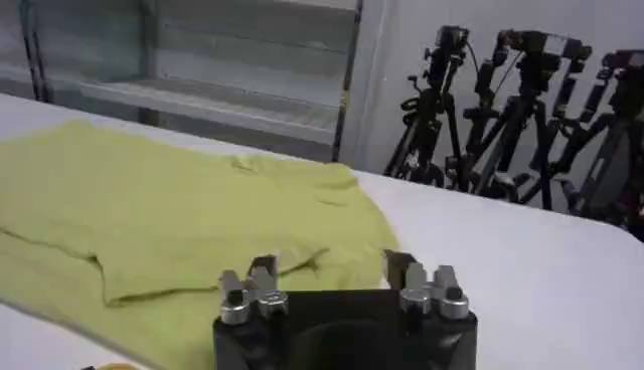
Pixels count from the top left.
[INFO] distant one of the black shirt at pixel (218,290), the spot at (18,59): not in view
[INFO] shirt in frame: yes
